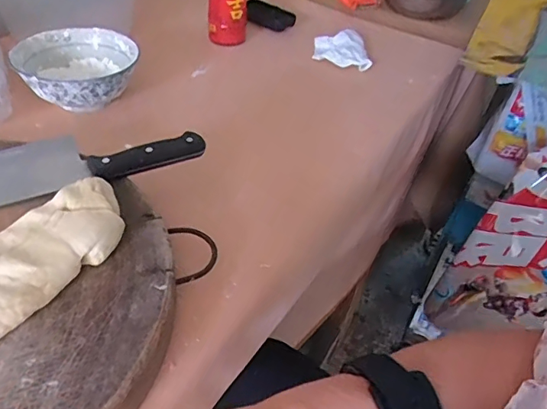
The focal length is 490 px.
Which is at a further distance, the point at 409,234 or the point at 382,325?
the point at 409,234

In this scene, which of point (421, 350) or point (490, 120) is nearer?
point (421, 350)

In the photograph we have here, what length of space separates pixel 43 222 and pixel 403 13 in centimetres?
81.9

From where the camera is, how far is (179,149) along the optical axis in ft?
1.576

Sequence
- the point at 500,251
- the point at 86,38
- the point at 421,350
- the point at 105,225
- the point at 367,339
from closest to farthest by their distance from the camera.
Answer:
the point at 421,350
the point at 105,225
the point at 86,38
the point at 500,251
the point at 367,339

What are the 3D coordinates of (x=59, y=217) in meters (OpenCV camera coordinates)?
(-0.164, 0.010, 0.374)

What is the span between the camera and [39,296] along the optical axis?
0.334 metres

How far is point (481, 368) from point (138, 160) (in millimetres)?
337

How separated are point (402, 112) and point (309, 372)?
0.563m

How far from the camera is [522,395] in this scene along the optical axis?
10.43 inches

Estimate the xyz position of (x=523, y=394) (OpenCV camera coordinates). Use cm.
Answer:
(13.6, 10.3, 26.4)

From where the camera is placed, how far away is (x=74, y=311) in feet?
1.141

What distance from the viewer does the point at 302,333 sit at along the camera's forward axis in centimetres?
102.1

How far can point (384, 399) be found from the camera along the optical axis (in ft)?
0.863

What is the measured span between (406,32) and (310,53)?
25.5 centimetres

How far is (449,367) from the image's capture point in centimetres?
28.7

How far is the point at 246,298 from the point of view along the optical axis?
0.433 meters

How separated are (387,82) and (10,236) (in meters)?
0.626

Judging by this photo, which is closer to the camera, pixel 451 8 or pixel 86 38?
pixel 86 38

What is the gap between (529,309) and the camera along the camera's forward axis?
30.08 inches

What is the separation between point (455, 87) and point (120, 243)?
2.134 ft

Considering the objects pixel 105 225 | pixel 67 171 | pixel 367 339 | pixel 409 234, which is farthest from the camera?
pixel 409 234

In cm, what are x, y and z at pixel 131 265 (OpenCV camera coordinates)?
(-11.3, 4.9, 38.5)
